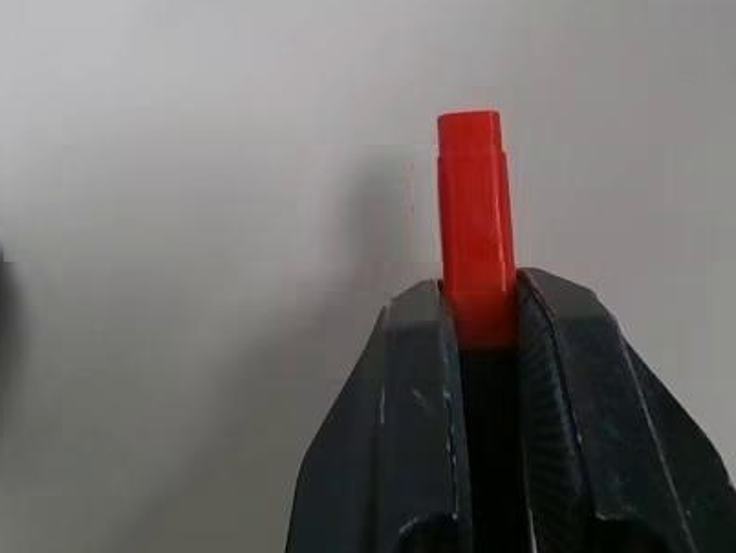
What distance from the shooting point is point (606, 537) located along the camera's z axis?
5.9 cm

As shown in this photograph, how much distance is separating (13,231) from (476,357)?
107 mm

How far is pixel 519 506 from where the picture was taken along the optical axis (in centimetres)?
8.3

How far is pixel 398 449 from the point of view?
0.07 meters

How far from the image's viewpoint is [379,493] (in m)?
0.06

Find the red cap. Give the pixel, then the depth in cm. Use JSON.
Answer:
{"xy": [473, 216], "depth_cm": 9.1}

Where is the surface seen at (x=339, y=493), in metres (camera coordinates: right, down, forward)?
(-0.002, 0.019, 0.064)

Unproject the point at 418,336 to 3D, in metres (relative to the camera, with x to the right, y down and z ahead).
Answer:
(0.005, 0.006, 0.078)

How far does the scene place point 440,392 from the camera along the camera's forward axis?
0.07 metres

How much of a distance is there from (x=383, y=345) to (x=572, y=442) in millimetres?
23

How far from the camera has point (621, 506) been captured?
59 millimetres

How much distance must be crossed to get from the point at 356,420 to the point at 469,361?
0.02m

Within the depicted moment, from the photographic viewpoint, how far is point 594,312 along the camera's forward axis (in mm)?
78

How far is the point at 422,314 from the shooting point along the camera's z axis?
8.3 centimetres
